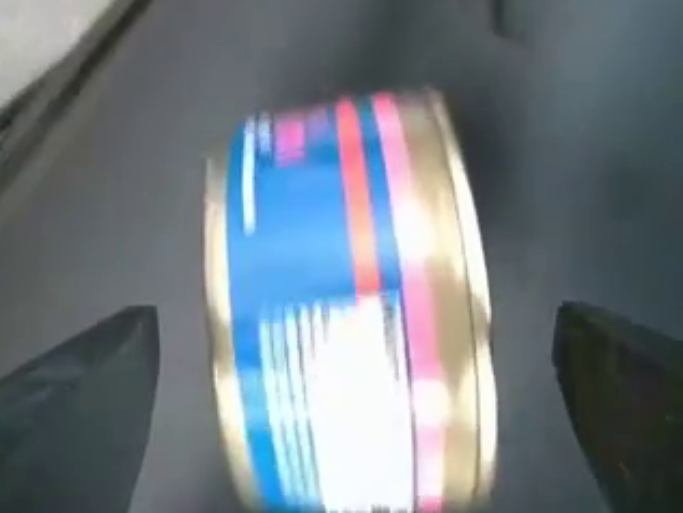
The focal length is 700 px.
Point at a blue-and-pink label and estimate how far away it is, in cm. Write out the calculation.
Pixel: (352, 343)
Edges: (233, 321), (430, 301)
Span in pixels = √((430 - 233)² + (321 - 301)²) = 198 px
Real span ≈ 3.1 cm
Distance = focal length · real span / span in pixels = 700 · 3.1 / 198 = 11.0 cm
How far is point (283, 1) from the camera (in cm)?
22.8
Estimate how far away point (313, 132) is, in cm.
12.6
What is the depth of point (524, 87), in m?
0.214
